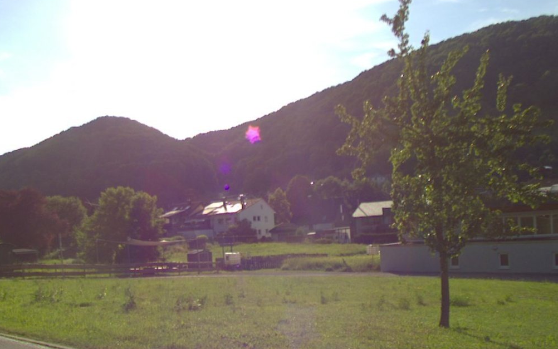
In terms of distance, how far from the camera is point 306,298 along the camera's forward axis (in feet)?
67.3

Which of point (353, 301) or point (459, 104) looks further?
point (353, 301)

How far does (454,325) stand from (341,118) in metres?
4.98

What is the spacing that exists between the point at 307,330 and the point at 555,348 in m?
4.15

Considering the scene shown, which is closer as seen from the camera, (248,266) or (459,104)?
(459,104)

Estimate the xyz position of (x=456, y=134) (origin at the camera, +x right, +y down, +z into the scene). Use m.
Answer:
(3.73, -0.78, 12.34)

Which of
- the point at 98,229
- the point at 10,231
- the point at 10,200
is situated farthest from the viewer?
the point at 10,200

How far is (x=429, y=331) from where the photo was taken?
10.8 m

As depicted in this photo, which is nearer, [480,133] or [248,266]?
[480,133]

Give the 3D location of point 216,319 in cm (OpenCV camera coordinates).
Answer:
(-140, 318, 1222)

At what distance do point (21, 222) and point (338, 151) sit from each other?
230 feet

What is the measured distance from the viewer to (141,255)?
5981 centimetres

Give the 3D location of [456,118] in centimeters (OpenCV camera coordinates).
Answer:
(366, -111, 1215)

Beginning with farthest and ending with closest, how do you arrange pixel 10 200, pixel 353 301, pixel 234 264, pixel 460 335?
pixel 10 200, pixel 234 264, pixel 353 301, pixel 460 335

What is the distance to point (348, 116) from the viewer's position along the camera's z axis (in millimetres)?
11779

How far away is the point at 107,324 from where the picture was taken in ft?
35.4

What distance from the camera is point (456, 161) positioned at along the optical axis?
11.0m

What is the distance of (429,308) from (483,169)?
25.7 feet

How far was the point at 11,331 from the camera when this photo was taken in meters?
8.96

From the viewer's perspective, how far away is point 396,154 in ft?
39.4

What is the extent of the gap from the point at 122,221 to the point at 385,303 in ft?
148

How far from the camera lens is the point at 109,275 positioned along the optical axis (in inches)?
1458

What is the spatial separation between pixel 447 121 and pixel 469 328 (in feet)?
14.9
